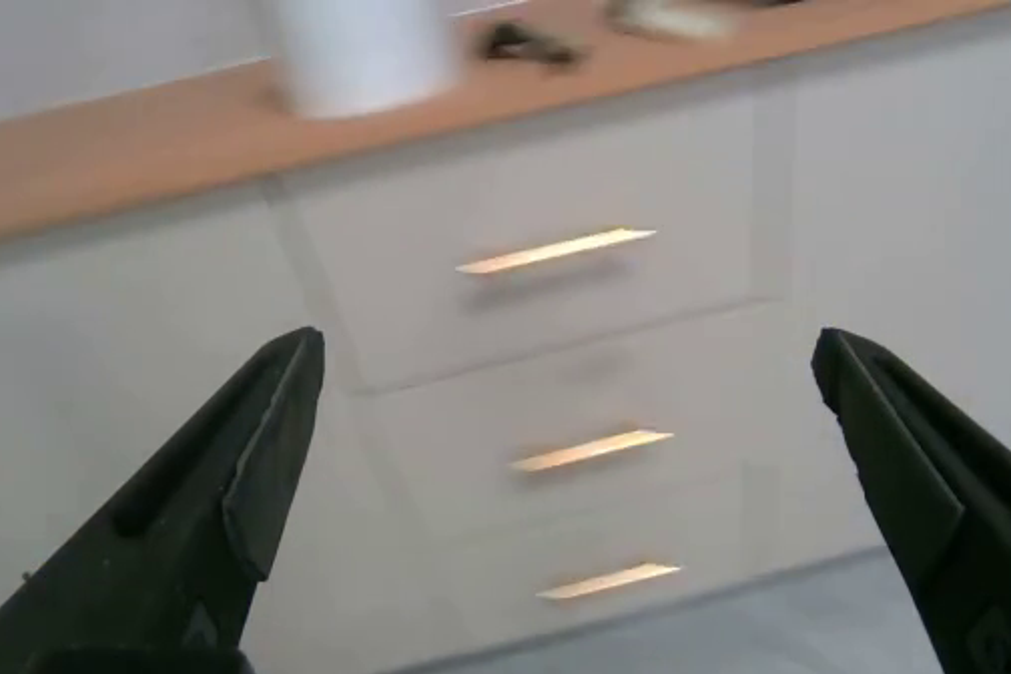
Q1. What is the length of the drawer at 681,380 at its widest or tallest, whichever is longer? Use a full sentence.
A1. The longest visible dimension of the drawer at 681,380 is 40.9 centimetres.

Q2. Say which is more distant from the camera: the drawer at 681,380 or the gold handle at 498,263. Use a full sentence.
A2. Depth comparison of the drawer at 681,380 and the gold handle at 498,263: the farther is the drawer.

